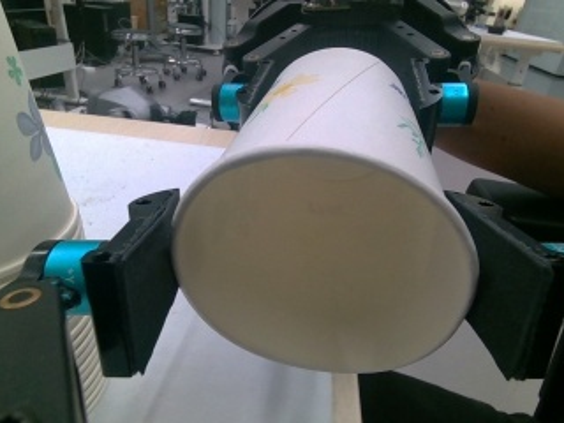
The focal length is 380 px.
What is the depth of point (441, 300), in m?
0.082
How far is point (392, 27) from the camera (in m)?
0.169
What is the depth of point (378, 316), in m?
0.086
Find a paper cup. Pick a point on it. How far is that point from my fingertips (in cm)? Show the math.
Where the fingertips would meet: at (307, 236), depth ≈ 11.4 cm
Paper cup: at (325, 258), depth ≈ 8.2 cm
Ahead = object depth − fingertip depth = 8.2 − 11.4 = -3.2 cm
Right of the fingertips ≈ 0.1 cm
Down from the fingertips ≈ 0.3 cm
Total distance = √(ahead² + right² + down²) = √((-3.2)² + 0.1² + 0.3²) = 3.2 cm
